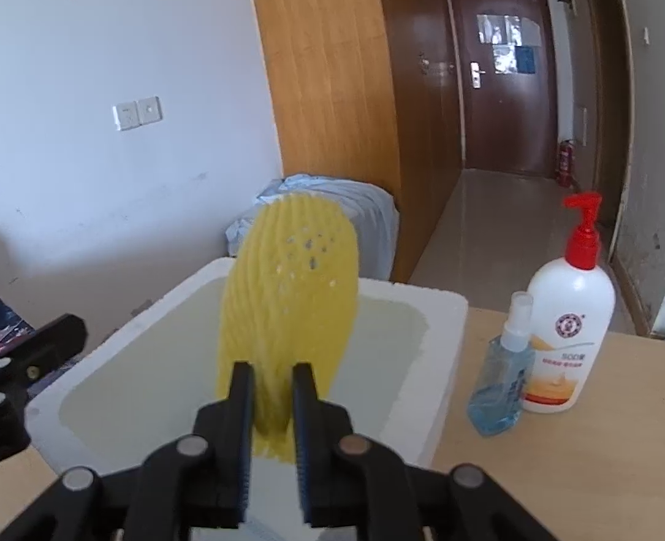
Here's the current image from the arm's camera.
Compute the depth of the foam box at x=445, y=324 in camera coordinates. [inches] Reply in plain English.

The camera sees the foam box at x=445, y=324 at a depth of 6.9 inches.

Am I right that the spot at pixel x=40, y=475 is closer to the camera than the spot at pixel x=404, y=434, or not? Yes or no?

No.

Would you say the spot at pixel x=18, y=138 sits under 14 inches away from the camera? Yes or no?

No.

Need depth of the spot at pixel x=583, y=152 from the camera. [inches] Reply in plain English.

Relative to the camera, the spot at pixel x=583, y=152 sits at a depth of 104.2 inches.

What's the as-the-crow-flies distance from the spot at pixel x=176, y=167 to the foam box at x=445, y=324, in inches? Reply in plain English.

The Euclidean distance from the spot at pixel x=176, y=167 to the foam box at x=445, y=324 measures 48.9 inches.

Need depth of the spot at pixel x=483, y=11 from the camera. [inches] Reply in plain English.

The camera depth at the spot at pixel x=483, y=11 is 110.9 inches.

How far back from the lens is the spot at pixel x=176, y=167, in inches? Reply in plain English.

The range from the camera to the spot at pixel x=176, y=167 is 47.1 inches.

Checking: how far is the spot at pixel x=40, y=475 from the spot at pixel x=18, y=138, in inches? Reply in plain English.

A straight line from the spot at pixel x=40, y=475 to the spot at pixel x=18, y=138 would be 34.0 inches long.

